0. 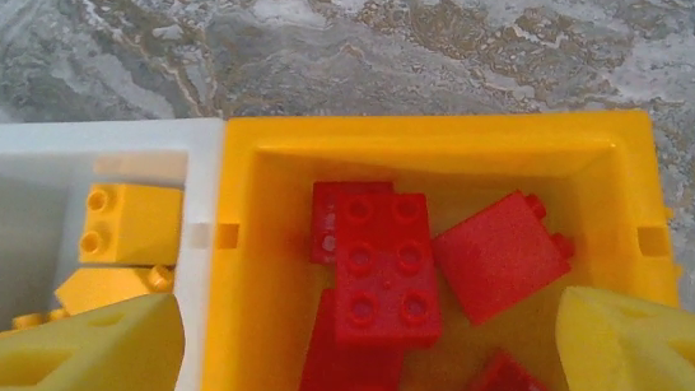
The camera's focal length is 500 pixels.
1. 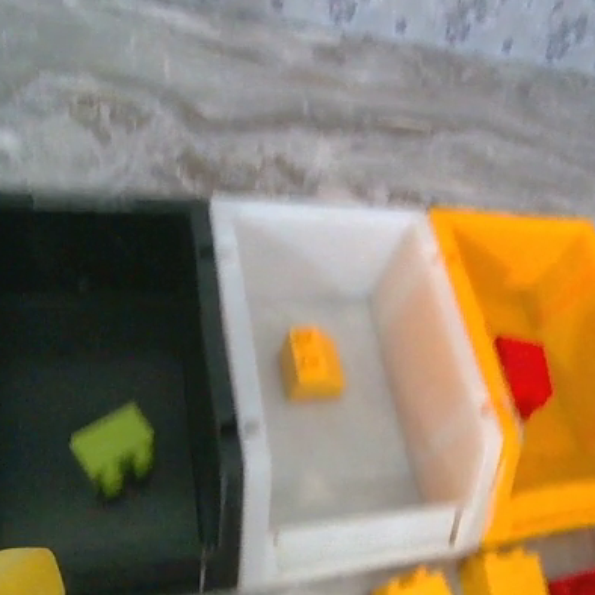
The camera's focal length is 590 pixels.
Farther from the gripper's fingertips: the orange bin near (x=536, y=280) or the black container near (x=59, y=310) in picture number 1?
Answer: The orange bin
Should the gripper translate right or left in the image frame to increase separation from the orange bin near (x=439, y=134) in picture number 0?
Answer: Left
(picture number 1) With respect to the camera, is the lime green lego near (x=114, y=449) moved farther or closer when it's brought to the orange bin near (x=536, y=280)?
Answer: Farther
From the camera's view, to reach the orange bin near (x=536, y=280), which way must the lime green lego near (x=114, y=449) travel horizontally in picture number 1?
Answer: Right
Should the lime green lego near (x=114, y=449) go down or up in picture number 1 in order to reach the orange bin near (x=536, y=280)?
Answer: Up
